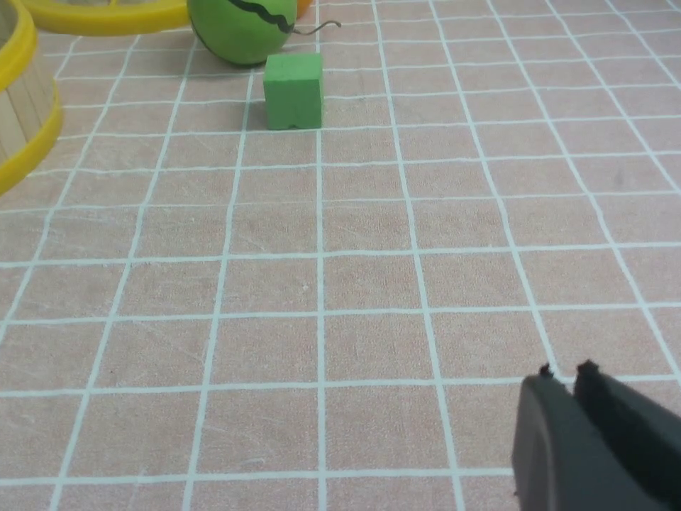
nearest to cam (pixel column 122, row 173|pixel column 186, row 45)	Pixel column 122, row 173.
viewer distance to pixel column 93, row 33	52.6 cm.
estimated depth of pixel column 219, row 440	25.1 cm.
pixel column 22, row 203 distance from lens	36.2 cm.
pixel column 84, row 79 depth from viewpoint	47.2 cm.
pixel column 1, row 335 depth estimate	29.1 cm.
